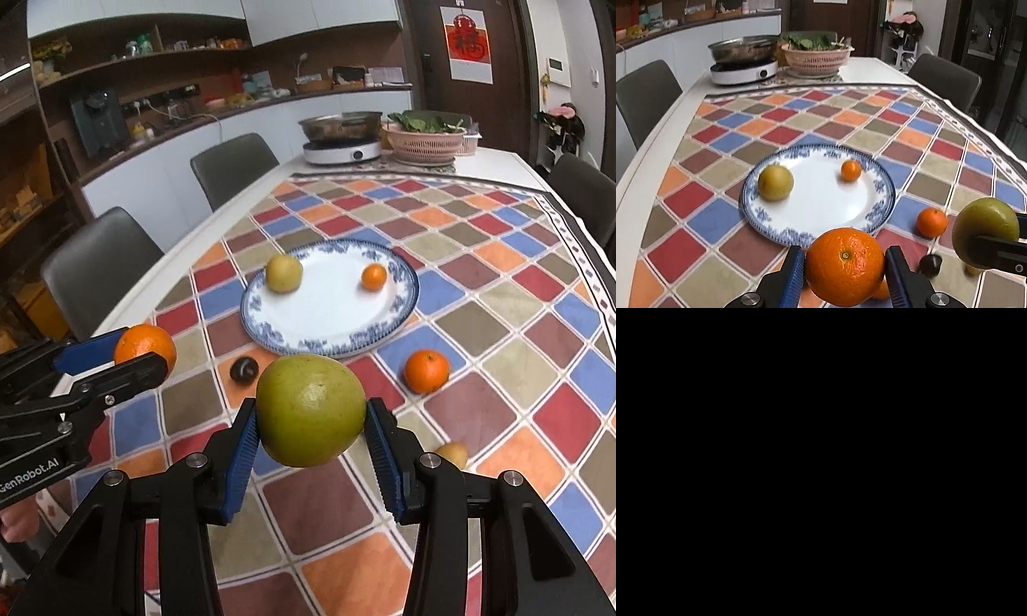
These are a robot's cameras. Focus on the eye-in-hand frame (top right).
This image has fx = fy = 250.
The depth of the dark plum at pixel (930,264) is 10.0 inches.
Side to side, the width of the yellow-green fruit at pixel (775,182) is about 1.9 inches.
